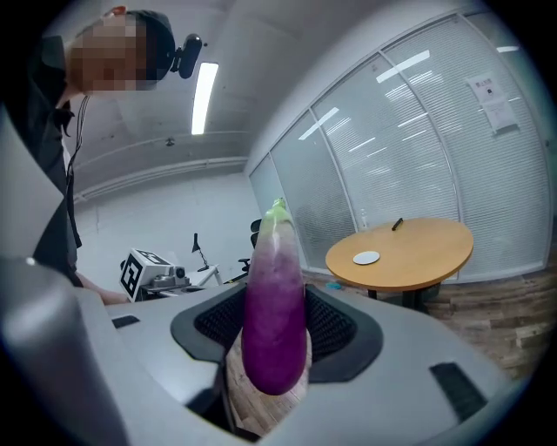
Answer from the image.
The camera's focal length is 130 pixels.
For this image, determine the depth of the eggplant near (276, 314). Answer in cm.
7 cm.
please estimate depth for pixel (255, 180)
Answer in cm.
310 cm.
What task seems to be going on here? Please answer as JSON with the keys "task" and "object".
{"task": "holding an item in the gripper", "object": "eggplant"}
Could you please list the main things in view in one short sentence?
In view are a purple eggplant, a gripper, a round wooden table, a person and a glass partition.
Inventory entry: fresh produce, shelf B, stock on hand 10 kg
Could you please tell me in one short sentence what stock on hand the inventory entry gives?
The entry gives a stock on hand of 10 kg.
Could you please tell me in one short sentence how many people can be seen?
There is one person in view.
